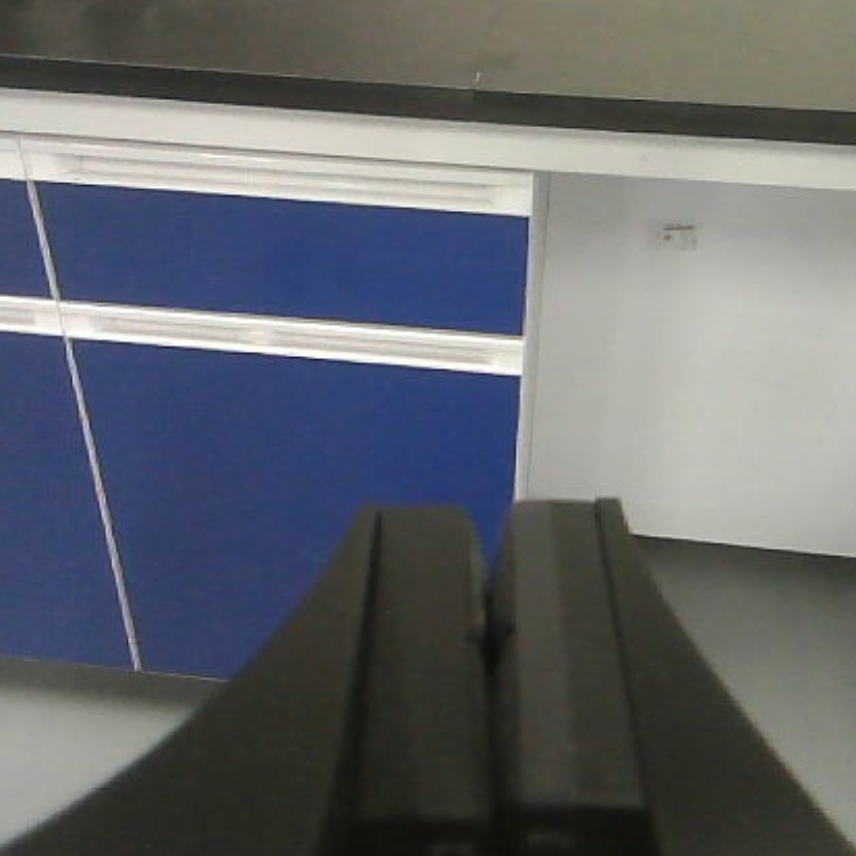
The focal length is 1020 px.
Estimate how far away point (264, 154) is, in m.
0.767
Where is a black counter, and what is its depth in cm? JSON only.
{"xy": [465, 15], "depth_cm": 85.1}
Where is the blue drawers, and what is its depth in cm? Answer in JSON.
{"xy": [278, 266], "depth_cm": 81.7}
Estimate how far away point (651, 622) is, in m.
0.090
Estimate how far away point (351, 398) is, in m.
0.874
